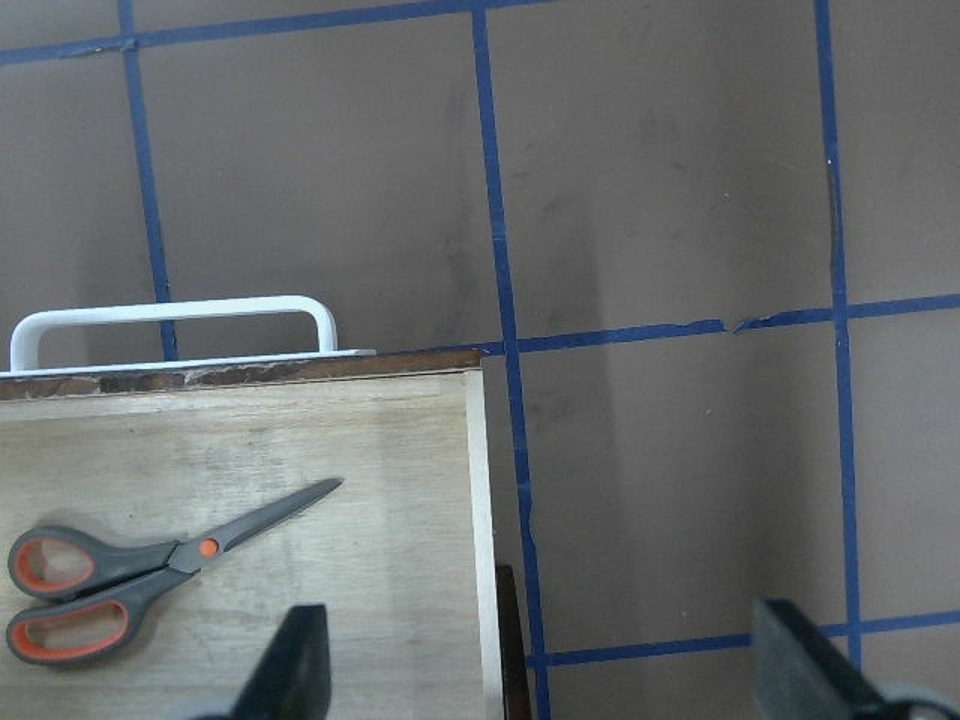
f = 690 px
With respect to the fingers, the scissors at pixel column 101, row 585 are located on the left.
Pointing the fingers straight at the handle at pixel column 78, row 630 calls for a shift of 23.3cm left and 10.9cm down.
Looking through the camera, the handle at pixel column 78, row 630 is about 37.5cm away.
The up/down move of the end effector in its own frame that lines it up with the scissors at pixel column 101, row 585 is 8.2cm down.
